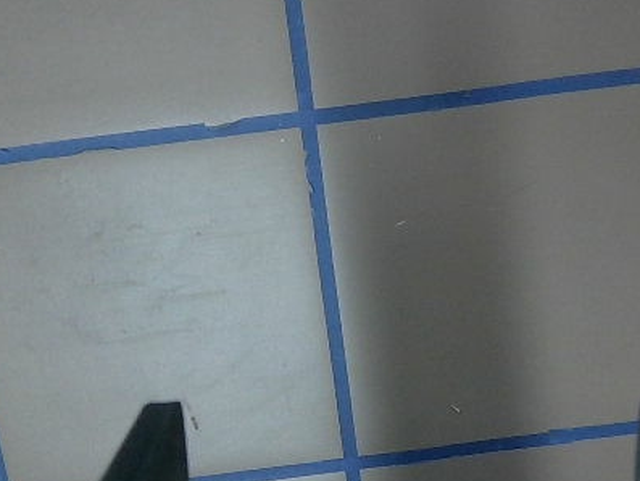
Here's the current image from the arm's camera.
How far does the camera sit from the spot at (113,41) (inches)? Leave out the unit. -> 18.2
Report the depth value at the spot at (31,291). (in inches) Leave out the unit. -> 19.6
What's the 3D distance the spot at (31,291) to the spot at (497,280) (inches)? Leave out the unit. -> 11.9
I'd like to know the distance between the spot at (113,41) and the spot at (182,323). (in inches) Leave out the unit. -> 7.2
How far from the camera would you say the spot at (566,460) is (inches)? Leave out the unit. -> 20.4
